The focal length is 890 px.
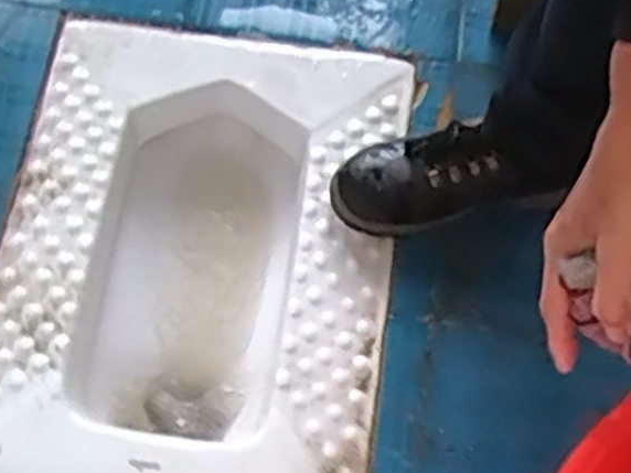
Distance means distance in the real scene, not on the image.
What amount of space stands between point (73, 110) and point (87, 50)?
0.255ft

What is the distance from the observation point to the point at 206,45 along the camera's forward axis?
3.147ft

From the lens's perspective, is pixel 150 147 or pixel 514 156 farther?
pixel 150 147

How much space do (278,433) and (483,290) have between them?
23.6cm

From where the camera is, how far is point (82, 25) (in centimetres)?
96.8

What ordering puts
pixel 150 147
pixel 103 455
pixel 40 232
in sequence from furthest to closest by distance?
pixel 150 147 → pixel 40 232 → pixel 103 455

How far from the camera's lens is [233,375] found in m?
0.935

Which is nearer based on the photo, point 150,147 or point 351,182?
point 351,182

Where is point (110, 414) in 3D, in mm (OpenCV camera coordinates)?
(-212, 184, 891)

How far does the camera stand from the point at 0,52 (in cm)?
93.2

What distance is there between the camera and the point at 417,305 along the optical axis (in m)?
0.856

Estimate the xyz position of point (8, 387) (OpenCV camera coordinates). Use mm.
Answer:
(-284, 140, 794)

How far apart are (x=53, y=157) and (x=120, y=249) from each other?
117 millimetres

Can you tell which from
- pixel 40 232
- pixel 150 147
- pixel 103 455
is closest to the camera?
pixel 103 455

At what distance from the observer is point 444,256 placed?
863 millimetres

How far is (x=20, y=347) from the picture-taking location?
31.98 inches

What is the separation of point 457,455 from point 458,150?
27.7cm

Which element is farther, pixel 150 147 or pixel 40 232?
pixel 150 147

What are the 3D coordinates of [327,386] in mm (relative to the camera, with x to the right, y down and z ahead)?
(10, 141, 820)

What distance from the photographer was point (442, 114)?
956mm

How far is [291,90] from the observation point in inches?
37.43

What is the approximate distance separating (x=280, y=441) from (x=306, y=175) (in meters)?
0.274

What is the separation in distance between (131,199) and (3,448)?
29.7cm
